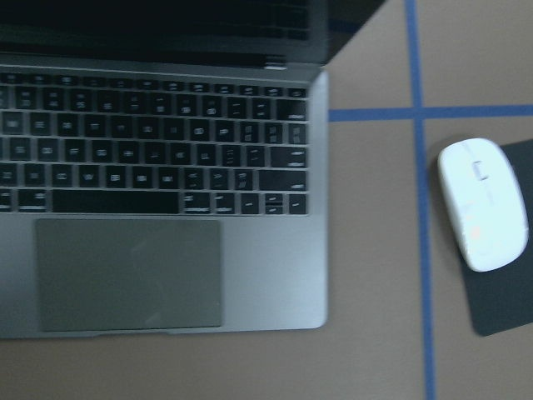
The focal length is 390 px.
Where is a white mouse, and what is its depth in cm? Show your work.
Position in the image: (484, 199)
Endpoints: (465, 140), (504, 265)
Apparent size = sqrt((504 - 465)**2 + (265 - 140)**2) = 131 px
Real size ~ 11.3 cm
Distance from the camera = focal length * real size / apparent size = 390 * 11.3 / 131 = 33.6 cm
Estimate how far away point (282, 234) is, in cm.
31.0
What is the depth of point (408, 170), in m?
0.332
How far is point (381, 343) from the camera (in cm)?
33.4
